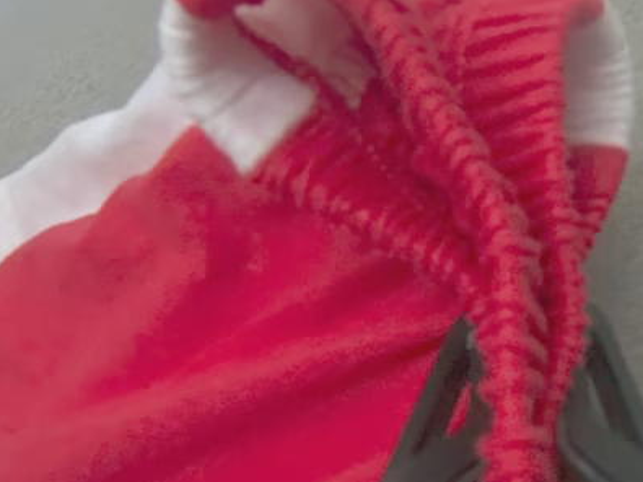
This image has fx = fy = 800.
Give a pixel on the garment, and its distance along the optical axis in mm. column 46, row 455, 155 millimeters
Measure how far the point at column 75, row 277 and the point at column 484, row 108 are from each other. 112 millimeters
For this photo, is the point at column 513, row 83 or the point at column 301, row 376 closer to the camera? the point at column 513, row 83
